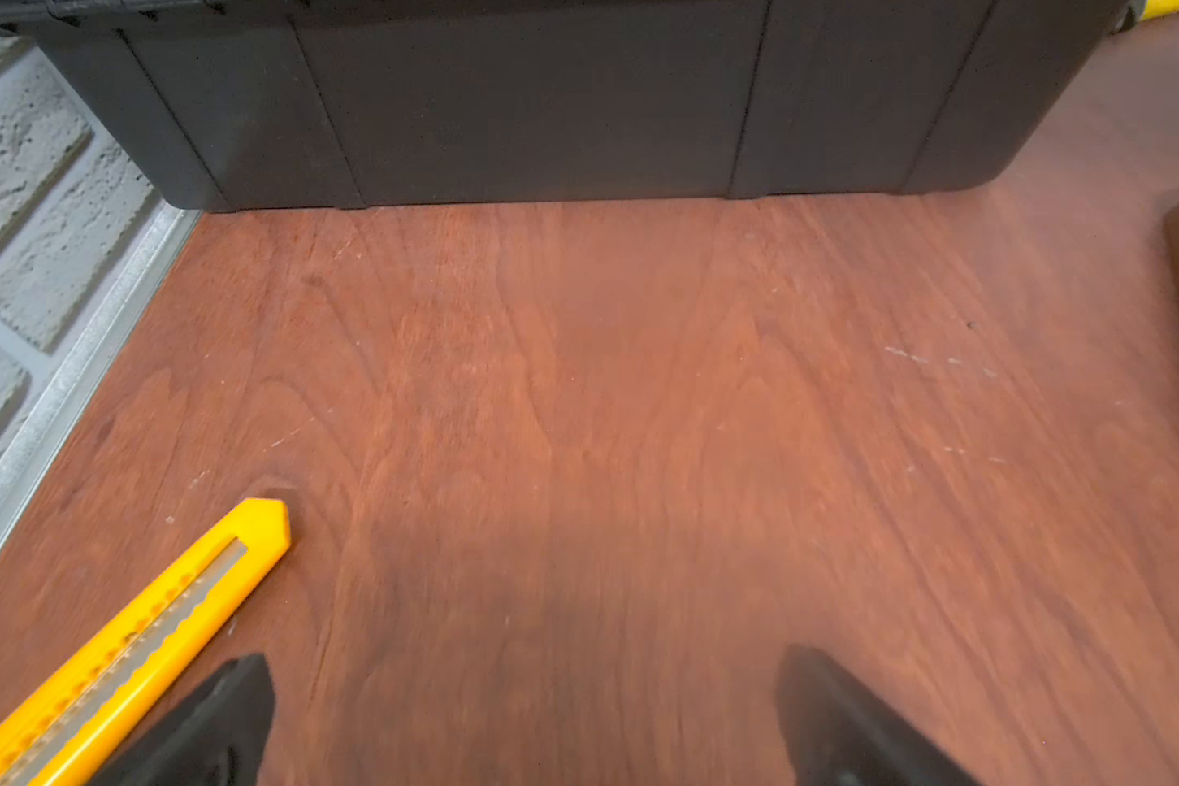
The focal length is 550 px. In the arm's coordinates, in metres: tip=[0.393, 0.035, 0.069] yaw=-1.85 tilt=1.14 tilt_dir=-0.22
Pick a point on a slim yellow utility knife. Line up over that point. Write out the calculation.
Slim yellow utility knife: at (139, 644)
Where the gripper would land: (557, 725)
Error right in the picture ≈ -0.119 m
Error up in the picture ≈ 0.018 m
Picture right, in the arm's axes = (cos(yaw), sin(yaw)) = (cos(-1.85), sin(-1.85)) = (-0.276, -0.961)
Picture up, in the arm's axes = (-sin(yaw), cos(yaw)) = (0.961, -0.276)
Move = error right × picture right + error up × picture up = -0.119 × (-0.276, -0.961) + 0.018 × (0.961, -0.276) = (0.050, 0.109) m
Target = tip + move = (0.393, 0.035) + (0.050, 0.109) = (0.443, 0.144) m
Length of the move = √(0.050² + 0.109²) = 0.120 m
Lined up before moving (within 0.02 m)? 0.120 ≥ 0.02, so no
